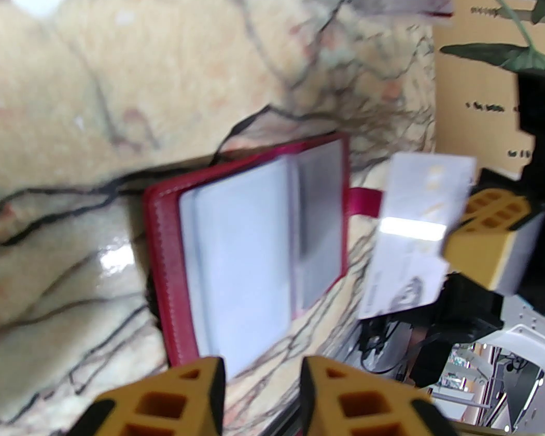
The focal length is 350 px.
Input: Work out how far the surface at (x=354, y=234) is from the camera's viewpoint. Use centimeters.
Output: 27.1
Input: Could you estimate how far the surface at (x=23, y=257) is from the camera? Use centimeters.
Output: 7.5
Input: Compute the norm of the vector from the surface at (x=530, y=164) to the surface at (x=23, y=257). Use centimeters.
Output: 27.8
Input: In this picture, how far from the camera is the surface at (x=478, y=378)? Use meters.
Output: 1.073
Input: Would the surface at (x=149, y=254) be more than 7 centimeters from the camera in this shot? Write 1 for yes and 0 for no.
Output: 1
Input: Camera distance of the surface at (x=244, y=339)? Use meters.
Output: 0.155
